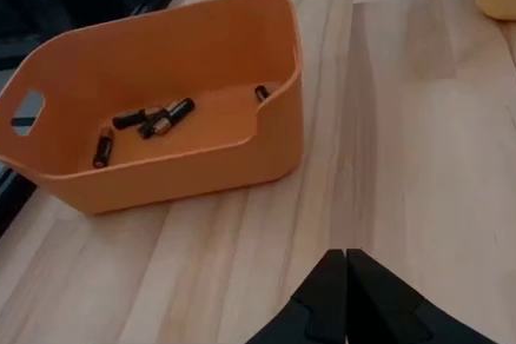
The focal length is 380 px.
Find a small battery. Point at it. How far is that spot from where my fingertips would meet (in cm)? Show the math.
Where the fingertips would meet: pixel (342, 267), depth ~ 11.0 cm
Small battery: pixel (179, 108), depth ~ 32.9 cm
Ahead = object depth - fingertip depth = 32.9 - 11.0 = 21.9 cm
Right of the fingertips ~ -12.0 cm
Down from the fingertips ~ -9.8 cm
Distance = sqrt(ahead**2 + right**2 + down**2) = sqrt(21.9**2 + (-12.0)**2 + (-9.8)**2) = 26.8 cm
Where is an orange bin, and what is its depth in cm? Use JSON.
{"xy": [203, 50], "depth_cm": 32.3}
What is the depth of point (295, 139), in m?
0.252
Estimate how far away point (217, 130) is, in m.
0.316
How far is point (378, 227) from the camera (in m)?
0.235
